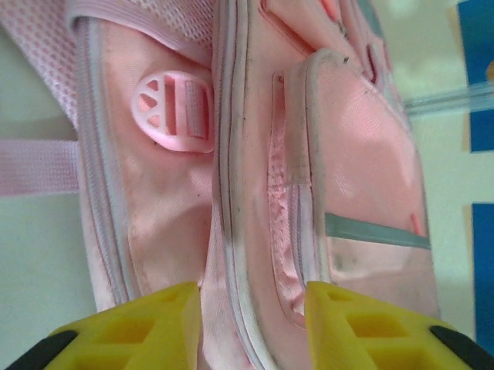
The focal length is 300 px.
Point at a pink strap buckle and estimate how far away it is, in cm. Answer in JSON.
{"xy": [172, 100], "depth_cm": 12.8}
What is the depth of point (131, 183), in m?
0.116
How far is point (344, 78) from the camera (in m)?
0.156
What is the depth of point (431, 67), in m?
0.595
